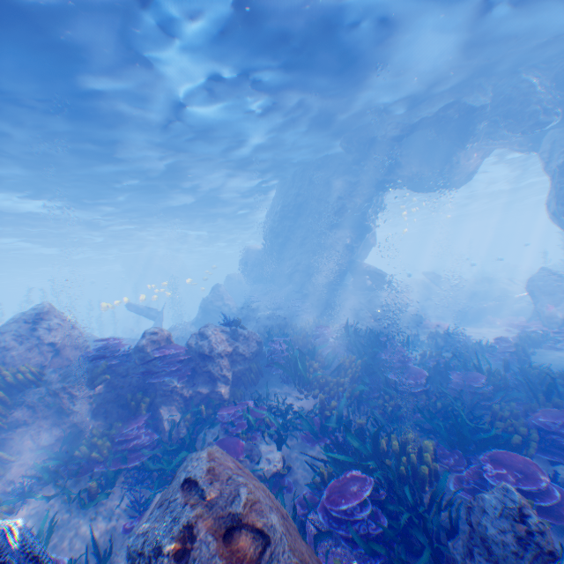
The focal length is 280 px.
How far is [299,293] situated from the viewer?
2216 centimetres

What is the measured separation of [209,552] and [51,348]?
28.9ft

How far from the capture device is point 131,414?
7.52m

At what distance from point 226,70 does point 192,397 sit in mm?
11704

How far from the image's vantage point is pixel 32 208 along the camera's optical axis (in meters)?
22.0

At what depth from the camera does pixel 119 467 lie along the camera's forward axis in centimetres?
604

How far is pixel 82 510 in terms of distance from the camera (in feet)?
19.2

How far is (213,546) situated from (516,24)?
16870mm

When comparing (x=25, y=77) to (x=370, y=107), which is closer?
(x=25, y=77)

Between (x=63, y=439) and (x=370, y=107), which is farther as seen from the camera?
(x=370, y=107)

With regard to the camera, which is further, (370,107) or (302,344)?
(370,107)

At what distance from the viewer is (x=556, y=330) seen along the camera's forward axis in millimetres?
12539

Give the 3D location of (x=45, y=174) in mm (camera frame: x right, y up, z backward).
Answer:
(-14264, 6455, -17000)

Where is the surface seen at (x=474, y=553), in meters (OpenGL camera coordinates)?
(2.37, -3.34, -3.46)

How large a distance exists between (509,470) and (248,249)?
77.0ft

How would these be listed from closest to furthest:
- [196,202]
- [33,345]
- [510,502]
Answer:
[510,502], [33,345], [196,202]

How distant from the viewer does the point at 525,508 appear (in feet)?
11.6

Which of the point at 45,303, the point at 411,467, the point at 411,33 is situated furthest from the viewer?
the point at 411,33

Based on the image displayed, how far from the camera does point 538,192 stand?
38906 mm

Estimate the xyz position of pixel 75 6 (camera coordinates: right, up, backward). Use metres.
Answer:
(-5.73, 7.64, -7.82)

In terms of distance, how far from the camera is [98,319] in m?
34.9

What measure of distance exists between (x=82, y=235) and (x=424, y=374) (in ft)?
119

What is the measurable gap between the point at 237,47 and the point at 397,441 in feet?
42.0
